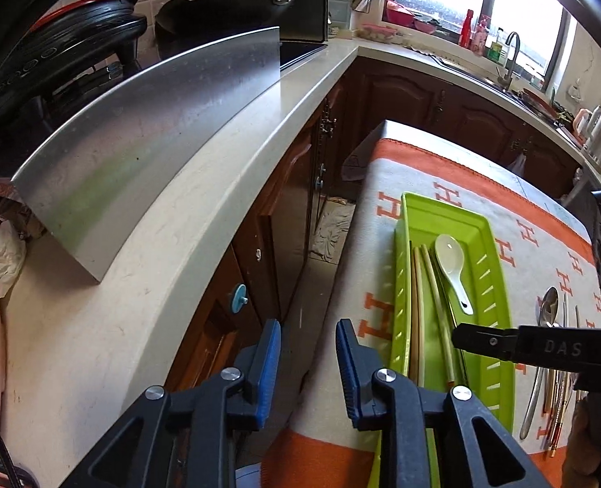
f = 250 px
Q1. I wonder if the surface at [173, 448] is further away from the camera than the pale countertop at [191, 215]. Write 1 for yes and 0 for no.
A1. 0

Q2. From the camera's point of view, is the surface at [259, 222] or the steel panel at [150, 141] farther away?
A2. The surface at [259, 222] is more distant.

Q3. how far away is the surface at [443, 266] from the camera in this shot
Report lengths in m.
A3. Its depth is about 0.234 meters.

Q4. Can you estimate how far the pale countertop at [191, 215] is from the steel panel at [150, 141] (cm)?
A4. Around 6.2 centimeters.

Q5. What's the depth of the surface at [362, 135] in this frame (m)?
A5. It's about 0.927 meters away.

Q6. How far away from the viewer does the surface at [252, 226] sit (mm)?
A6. It's 289 millimeters away.

